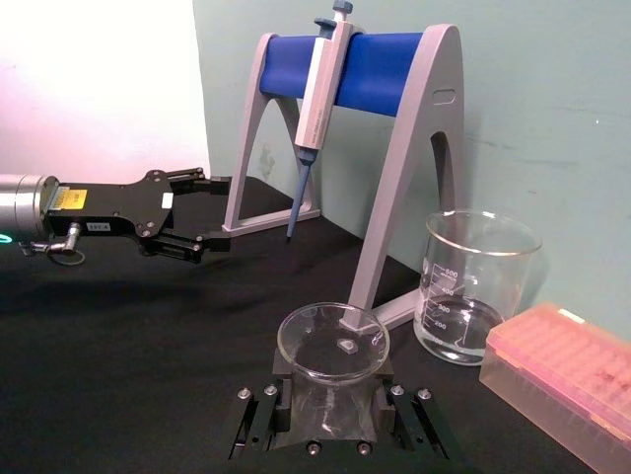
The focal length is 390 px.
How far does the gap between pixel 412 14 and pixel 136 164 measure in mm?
828

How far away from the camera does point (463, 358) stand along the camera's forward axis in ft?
1.127

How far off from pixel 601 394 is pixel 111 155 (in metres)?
1.054

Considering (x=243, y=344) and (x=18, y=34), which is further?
(x=18, y=34)

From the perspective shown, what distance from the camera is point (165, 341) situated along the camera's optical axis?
36.8 centimetres

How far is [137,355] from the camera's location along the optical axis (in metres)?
0.349

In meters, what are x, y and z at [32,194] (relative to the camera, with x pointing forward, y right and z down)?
(0.307, -0.225, -0.034)

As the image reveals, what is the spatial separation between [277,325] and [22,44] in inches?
34.04

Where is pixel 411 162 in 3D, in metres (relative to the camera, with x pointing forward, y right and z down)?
(0.320, 0.081, -0.062)

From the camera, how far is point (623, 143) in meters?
0.288

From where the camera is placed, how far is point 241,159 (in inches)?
21.48

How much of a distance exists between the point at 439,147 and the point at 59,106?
2.967ft

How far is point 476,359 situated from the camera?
34.1cm

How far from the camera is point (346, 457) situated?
0.099 m

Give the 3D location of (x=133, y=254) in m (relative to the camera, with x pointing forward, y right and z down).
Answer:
(0.519, -0.241, 0.023)

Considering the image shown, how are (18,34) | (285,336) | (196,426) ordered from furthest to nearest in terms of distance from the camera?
(18,34)
(196,426)
(285,336)

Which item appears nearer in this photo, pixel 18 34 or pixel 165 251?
pixel 165 251

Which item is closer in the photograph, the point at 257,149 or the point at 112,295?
the point at 112,295

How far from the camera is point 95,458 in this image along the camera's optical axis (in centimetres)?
26.1

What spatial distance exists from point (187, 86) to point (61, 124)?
31.0 cm

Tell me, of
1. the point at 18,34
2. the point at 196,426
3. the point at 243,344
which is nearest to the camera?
the point at 196,426

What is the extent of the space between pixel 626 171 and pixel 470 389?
20.9cm

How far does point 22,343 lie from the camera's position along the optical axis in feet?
1.187
